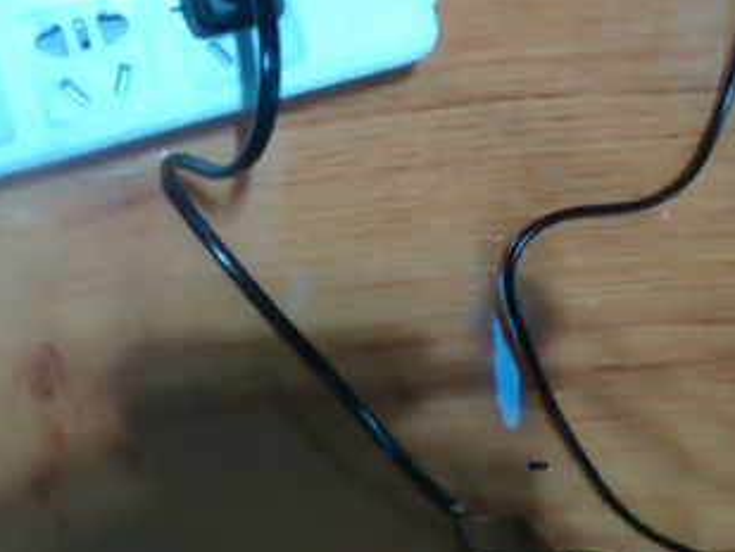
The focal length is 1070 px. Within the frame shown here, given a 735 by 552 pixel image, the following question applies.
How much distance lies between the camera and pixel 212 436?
0.343 meters

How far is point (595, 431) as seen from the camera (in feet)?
1.225

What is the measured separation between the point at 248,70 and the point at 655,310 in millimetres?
165

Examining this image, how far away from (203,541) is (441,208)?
13.3 cm

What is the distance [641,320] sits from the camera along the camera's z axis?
0.372 metres

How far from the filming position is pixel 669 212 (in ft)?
1.213

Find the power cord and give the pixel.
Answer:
[298,348]

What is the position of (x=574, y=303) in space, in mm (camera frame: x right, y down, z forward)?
(70, 9, 366)

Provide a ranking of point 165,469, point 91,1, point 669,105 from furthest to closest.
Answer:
1. point 669,105
2. point 165,469
3. point 91,1

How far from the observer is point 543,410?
36.8 cm

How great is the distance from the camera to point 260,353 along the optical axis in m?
0.344

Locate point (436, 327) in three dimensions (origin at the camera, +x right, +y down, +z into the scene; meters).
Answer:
(0.023, 0.017, 0.356)

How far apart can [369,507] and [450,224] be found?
0.098 metres

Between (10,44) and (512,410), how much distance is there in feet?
0.647

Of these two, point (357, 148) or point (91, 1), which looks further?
point (357, 148)

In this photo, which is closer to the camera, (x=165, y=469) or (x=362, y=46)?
(x=362, y=46)

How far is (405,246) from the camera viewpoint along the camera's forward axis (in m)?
0.351

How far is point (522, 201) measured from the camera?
1.174ft
